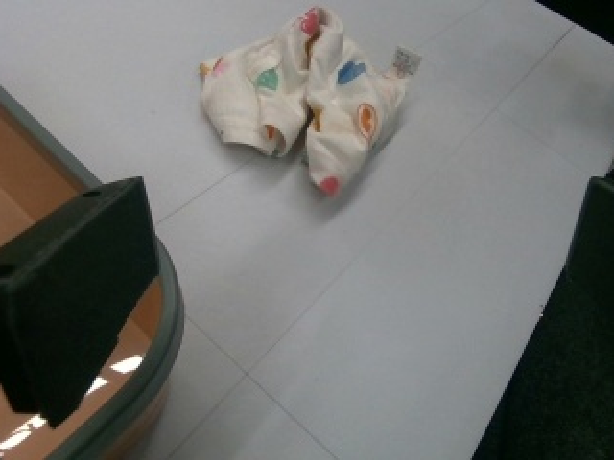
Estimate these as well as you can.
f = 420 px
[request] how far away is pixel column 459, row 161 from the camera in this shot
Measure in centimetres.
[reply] About 30.7 cm.
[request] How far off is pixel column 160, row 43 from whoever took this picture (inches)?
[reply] About 12.3 in.
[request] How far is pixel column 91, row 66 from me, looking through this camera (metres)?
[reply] About 0.286 m.
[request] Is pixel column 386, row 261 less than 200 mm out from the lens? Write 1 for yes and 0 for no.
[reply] 0
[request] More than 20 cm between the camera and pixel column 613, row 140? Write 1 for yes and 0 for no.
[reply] 1
